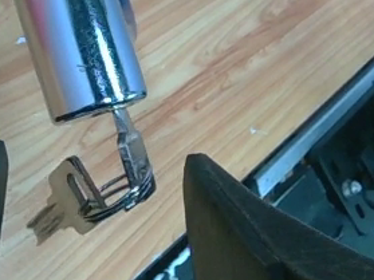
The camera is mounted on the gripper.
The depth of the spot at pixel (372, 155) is 0.445 metres.
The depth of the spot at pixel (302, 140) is 0.415 metres.
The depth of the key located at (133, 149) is 0.135 metres.
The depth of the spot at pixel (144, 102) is 0.335 metres.
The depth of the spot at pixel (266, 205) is 0.109 metres.
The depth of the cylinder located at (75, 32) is 0.123 metres.
